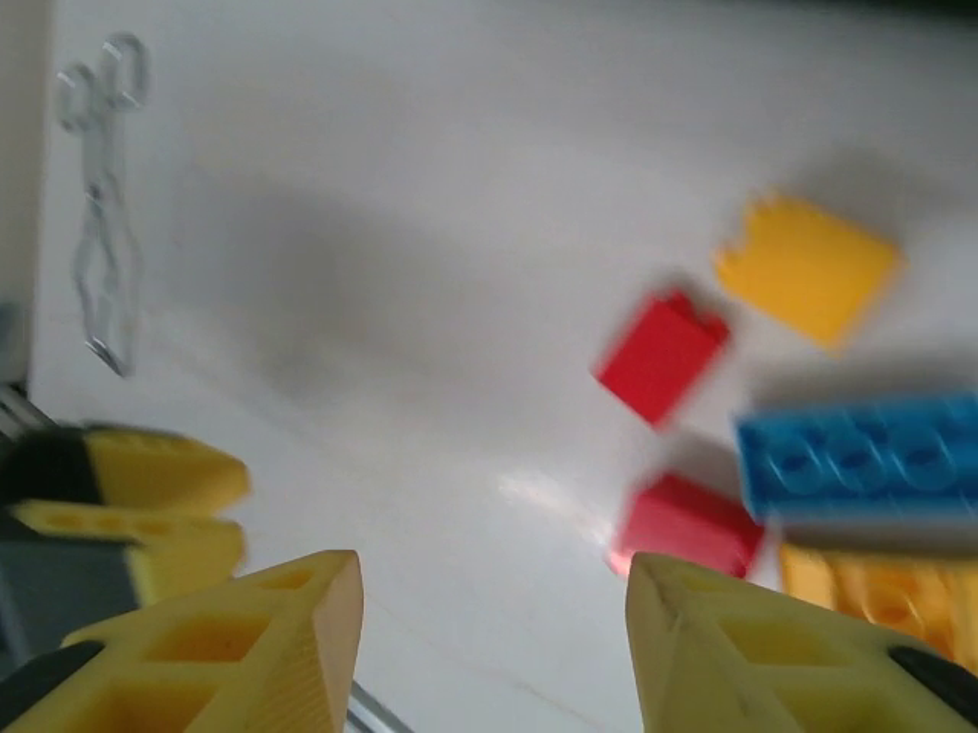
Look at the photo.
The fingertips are 148 millimetres off the work surface.
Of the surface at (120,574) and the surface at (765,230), the surface at (765,230) is lower.
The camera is 224 millimetres above the work surface.
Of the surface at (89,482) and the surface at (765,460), the surface at (89,482) is higher.
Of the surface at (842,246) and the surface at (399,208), the surface at (399,208) is lower.
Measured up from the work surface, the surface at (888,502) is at 23 millimetres.
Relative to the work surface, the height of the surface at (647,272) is 0 millimetres.
